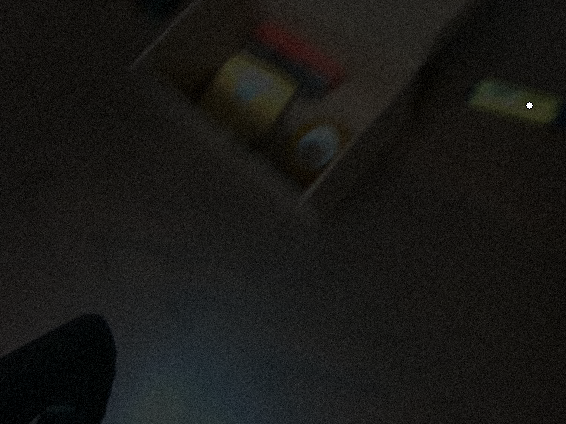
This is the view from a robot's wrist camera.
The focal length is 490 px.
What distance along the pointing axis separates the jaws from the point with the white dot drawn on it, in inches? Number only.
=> 14.8
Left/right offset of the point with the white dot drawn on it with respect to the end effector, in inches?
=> 7.0 right
